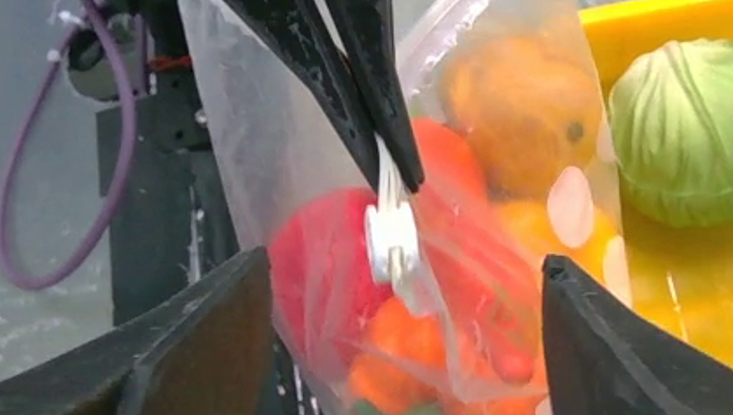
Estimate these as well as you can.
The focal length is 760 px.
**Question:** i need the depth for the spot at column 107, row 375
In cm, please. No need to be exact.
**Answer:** 9 cm.

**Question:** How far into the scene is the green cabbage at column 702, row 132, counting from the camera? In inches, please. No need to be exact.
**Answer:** 14 in.

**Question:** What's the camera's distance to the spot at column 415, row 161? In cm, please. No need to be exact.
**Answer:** 18 cm.

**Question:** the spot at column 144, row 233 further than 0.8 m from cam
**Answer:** No.

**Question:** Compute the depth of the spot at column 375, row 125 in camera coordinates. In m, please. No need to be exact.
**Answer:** 0.17 m.

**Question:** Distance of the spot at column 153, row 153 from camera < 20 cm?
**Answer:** No.

